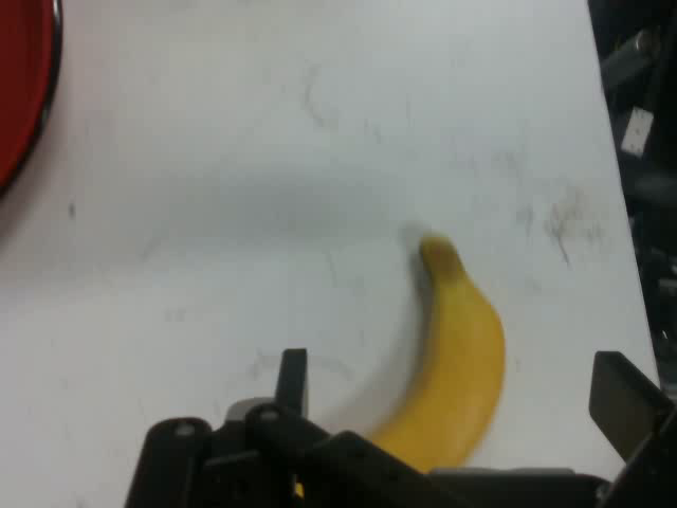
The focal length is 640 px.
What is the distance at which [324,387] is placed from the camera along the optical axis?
342 mm

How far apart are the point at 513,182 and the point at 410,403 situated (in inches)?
5.21

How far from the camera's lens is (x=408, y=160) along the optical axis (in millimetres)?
349

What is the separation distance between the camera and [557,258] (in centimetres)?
35.2

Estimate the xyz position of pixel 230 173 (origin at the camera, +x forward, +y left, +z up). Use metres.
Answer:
(0.343, 0.058, 0.043)

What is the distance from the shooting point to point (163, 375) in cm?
33.7

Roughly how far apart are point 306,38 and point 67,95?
13.0cm

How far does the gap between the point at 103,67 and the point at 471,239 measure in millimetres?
217

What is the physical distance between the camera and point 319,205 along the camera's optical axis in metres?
0.345

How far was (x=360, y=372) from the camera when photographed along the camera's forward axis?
34.3cm

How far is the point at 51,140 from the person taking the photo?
1.109 feet

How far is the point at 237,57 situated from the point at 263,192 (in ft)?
0.241

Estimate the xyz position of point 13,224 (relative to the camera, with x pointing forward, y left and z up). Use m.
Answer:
(0.335, 0.169, 0.015)

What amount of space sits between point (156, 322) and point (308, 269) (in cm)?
8.5

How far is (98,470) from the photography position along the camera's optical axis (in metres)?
0.334

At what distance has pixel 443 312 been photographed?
0.329 metres

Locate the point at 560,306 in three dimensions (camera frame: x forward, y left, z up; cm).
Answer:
(35.2, -12.1, -2.9)

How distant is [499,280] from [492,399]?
0.066 meters
